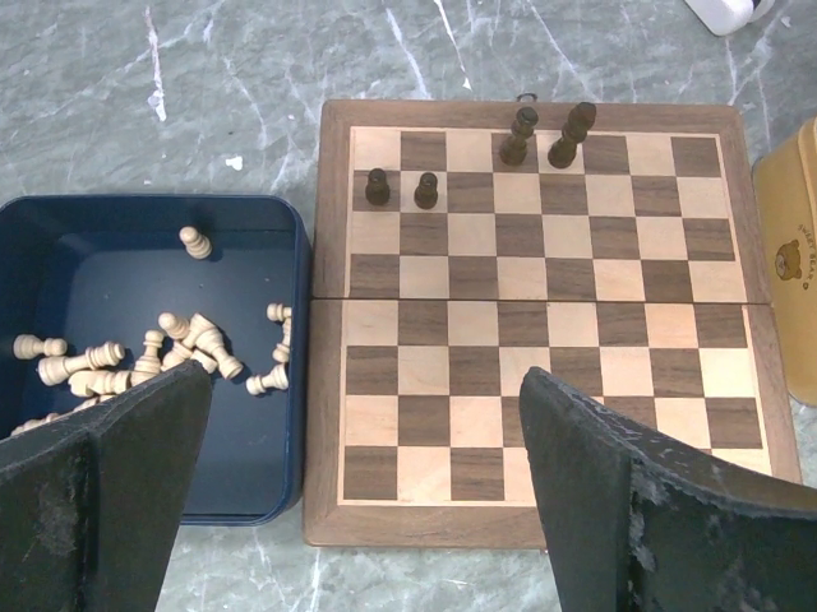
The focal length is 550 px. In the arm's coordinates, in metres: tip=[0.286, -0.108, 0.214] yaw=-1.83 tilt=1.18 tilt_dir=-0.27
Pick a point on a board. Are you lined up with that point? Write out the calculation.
Board: at (576, 270)
Spot straight below the gripper: (370, 428)
Offset right in the picture ≈ 0.128 m
Offset up in the picture ≈ 0.098 m
Picture right, in the arm's axes = (cos(yaw), sin(yaw)) = (cos(-1.83), sin(-1.83)) = (-0.256, -0.967)
Picture up, in the arm's axes = (-sin(yaw), cos(yaw)) = (0.967, -0.256)
Move = offset right × picture right + offset up × picture up = 0.128 × (-0.256, -0.967) + 0.098 × (0.967, -0.256) = (0.062, -0.149) m
Goal = tip + move = (0.286, -0.108) + (0.062, -0.149) = (0.348, -0.257) m
Distance to move = √(0.062² + (-0.149)²) = 0.161 m
Lined up (within 0.02 m)? 0.161 ≥ 0.02, so no
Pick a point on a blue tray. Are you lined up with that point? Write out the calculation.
Blue tray: at (87, 267)
Spot straight below the gripper: (370, 428)
Offset right in the picture ≈ -0.194 m
Offset up in the picture ≈ 0.106 m
Picture right, in the arm's axes = (cos(yaw), sin(yaw)) = (cos(-1.83), sin(-1.83)) = (-0.256, -0.967)
Picture up, in the arm's axes = (-sin(yaw), cos(yaw)) = (0.967, -0.256)
Move = offset right × picture right + offset up × picture up = -0.194 × (-0.256, -0.967) + 0.106 × (0.967, -0.256) = (0.152, 0.160) m
Goal = tip + move = (0.286, -0.108) + (0.152, 0.160) = (0.438, 0.052) m
Distance to move = √(0.152² + 0.160²) = 0.221 m
Lined up (within 0.02 m)? 0.221 ≥ 0.02, so no
